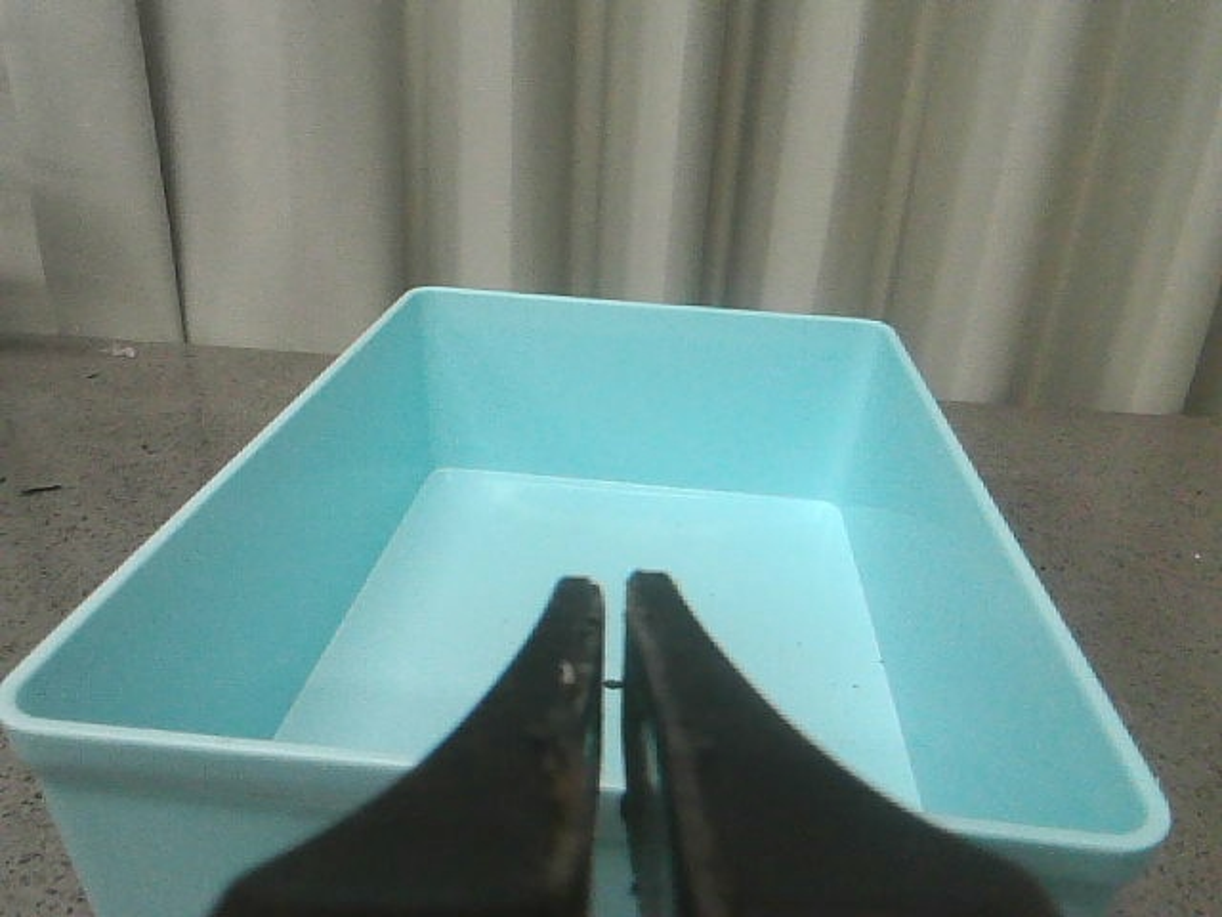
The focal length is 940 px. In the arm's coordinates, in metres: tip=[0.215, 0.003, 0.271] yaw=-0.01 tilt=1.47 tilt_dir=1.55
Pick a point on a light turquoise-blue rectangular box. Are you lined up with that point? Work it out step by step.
Light turquoise-blue rectangular box: at (503, 444)
Going straight down, the gripper lands: below the image
Error right in the image ≈ -0.035 m
Error up in the image ≈ 0.344 m
Image right, in the arm's axes = (cos(yaw), sin(yaw)) = (cos(-0.01), sin(-0.01)) = (1.000, -0.010)
Image up, in the arm's axes = (-sin(yaw), cos(yaw)) = (0.010, 1.000)
Move = error right × image right + error up × image up = -0.035 × (1.000, -0.010) + 0.344 × (0.010, 1.000) = (-0.032, 0.344) m
Goal = tip + move = (0.215, 0.003) + (-0.032, 0.344) = (0.183, 0.347) m
Length of the move = √((-0.032)² + 0.344²) = 0.345 m
Lined up (within 0.02 m)? 0.345 ≥ 0.02, so no
